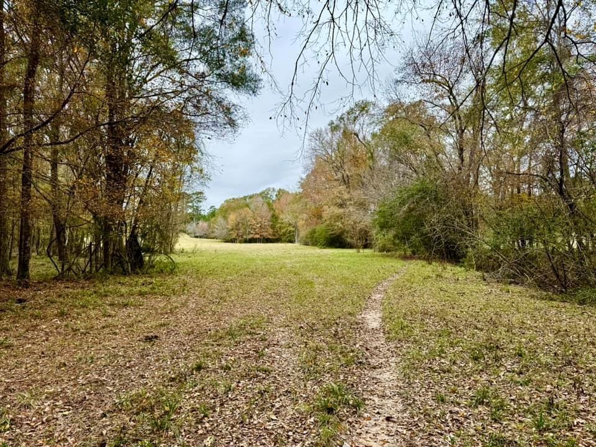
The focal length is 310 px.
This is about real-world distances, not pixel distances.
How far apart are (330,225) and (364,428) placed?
25.2 meters

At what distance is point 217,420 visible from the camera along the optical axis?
2764mm

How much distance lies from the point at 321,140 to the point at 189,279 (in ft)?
57.1

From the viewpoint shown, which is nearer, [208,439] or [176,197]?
[208,439]

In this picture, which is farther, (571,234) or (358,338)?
(571,234)

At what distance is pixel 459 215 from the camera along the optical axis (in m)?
12.7

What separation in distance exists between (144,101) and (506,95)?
29.7 feet

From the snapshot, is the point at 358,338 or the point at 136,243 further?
the point at 136,243

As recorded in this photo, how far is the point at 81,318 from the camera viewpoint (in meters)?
5.71

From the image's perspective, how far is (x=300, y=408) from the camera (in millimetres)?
2918

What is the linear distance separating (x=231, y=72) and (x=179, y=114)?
187 cm

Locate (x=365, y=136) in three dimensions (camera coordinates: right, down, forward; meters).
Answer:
(4.87, -6.25, 22.31)

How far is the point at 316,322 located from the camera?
217 inches

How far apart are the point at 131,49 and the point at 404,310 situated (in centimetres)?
679

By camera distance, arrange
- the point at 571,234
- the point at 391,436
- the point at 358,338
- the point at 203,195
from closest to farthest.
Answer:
the point at 391,436 → the point at 358,338 → the point at 571,234 → the point at 203,195

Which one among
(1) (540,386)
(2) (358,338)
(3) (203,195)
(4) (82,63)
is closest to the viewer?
(1) (540,386)

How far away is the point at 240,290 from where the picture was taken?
8.62 m

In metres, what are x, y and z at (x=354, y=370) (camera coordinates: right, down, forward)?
(0.66, 1.72, 3.63)

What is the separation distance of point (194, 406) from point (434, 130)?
14677 mm

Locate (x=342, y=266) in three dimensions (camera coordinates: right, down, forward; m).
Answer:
(1.97, 1.89, 13.82)

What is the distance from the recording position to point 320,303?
22.7 ft

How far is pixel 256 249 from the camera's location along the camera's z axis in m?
27.7

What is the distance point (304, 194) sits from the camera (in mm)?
29938
